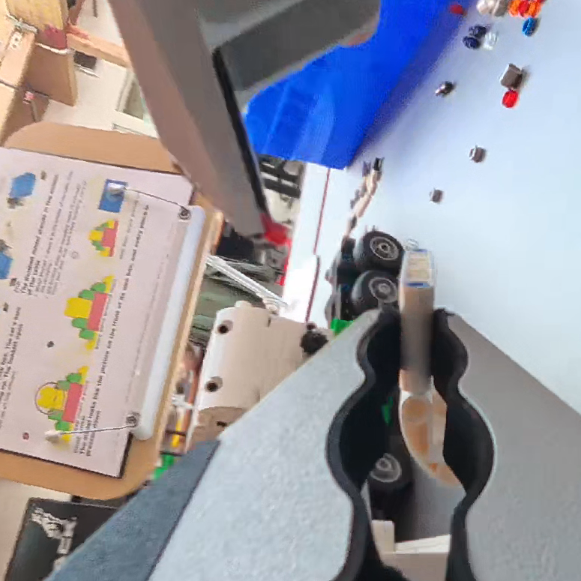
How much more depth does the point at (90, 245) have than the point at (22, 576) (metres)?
Something like 0.172 metres.
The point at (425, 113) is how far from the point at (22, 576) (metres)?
Straight line: 0.433 metres.
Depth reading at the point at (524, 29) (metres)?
0.275 metres, roughly.
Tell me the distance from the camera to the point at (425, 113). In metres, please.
Maybe 0.405 metres.
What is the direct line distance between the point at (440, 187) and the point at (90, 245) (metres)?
Around 0.398 metres.
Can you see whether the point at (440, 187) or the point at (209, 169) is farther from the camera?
That would be the point at (440, 187).
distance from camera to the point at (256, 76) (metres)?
Depth: 0.166 metres.
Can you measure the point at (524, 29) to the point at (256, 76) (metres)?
The distance is about 0.169 metres.
